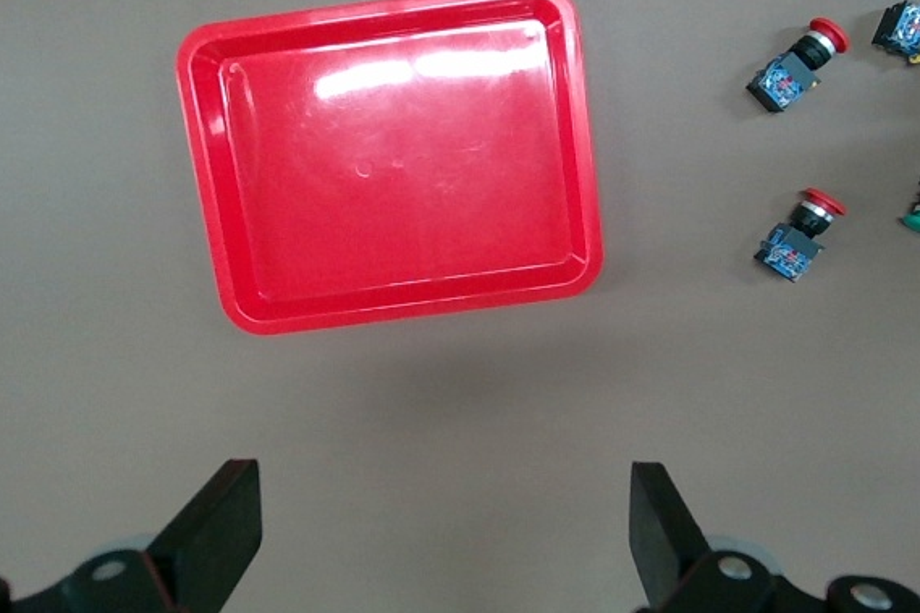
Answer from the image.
sideways and vertical correction to aim the gripper at the red tray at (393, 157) (centimetres)? Reply in plain English. -> That's 7.2 cm to the left and 9.8 cm up.
Report the distance the red tray lies ahead of the fingertips along the gripper's heading. Give it in centimetres. Reply in plain English. -> The red tray: 39.3 cm.
